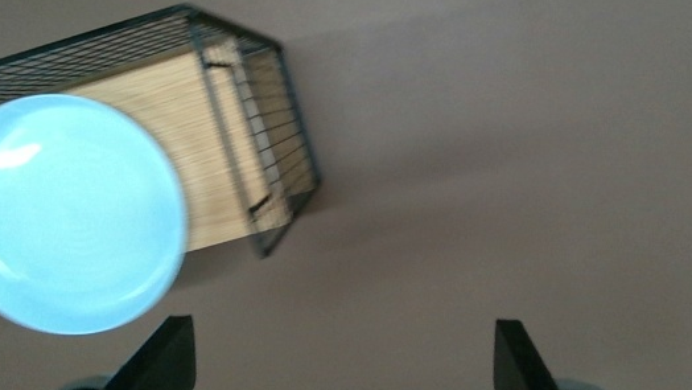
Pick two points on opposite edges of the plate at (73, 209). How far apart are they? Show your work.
Real span ~ 17.7 cm
Edge pixels: (72, 97), (72, 333)
Apparent span = 333 - 97 = 236 px
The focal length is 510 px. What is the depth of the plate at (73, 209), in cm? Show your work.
Depth = focal length * real span / apparent span = 510 * 17.7 / 236 = 38.2 cm
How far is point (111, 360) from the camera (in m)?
0.58
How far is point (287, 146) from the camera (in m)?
0.53
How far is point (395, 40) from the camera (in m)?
0.54
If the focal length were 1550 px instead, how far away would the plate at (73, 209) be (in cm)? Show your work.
Depth = focal length * real span / apparent span = 1550 * 17.7 / 236 = 116.2 cm
